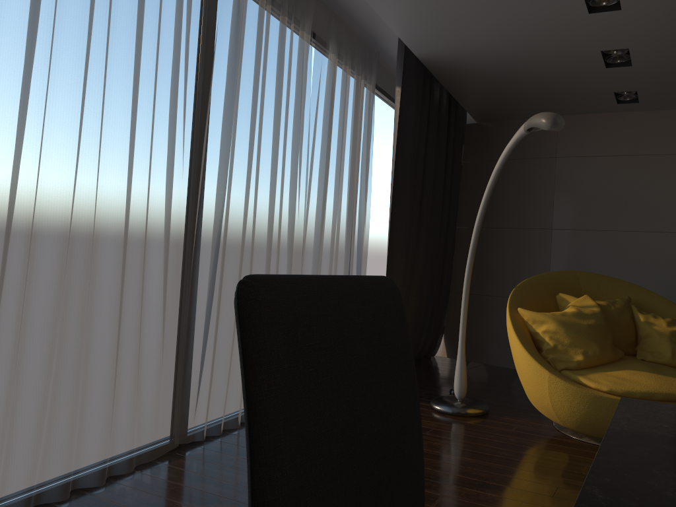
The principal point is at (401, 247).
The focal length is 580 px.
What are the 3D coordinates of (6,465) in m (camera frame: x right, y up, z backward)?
(-1.37, -0.76, -2.02)

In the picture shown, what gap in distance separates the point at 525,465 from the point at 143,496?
177 cm

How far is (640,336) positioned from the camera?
150 inches

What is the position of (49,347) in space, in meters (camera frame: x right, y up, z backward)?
(-1.27, -0.36, -2.09)

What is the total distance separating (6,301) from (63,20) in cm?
104

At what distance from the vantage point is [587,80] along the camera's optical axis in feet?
15.0

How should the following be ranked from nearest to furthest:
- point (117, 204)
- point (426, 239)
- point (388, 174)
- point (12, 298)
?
point (12, 298)
point (117, 204)
point (426, 239)
point (388, 174)

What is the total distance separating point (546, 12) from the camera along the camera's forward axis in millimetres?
3402

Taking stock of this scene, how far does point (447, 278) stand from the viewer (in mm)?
5876

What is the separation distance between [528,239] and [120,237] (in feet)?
13.6

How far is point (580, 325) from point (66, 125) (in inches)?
112

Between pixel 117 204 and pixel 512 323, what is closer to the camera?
pixel 117 204

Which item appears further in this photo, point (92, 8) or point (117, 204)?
point (117, 204)

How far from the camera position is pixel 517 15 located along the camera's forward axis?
3.47m

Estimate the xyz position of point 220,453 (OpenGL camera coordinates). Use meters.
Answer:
(-0.89, -1.00, -2.84)

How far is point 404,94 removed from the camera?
4550 mm

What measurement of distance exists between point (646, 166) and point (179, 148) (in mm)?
4155

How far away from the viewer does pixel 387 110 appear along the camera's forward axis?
533cm

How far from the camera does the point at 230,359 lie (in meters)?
3.11

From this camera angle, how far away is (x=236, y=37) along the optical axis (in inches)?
117

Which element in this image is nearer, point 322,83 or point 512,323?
point 512,323

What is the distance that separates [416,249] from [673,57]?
2.44 metres

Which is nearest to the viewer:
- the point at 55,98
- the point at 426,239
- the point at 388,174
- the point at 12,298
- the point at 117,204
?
the point at 12,298
